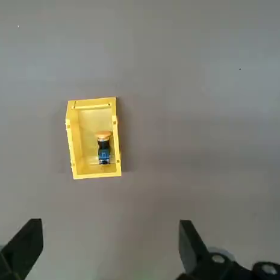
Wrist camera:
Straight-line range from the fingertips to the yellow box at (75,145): 0.418 meters.
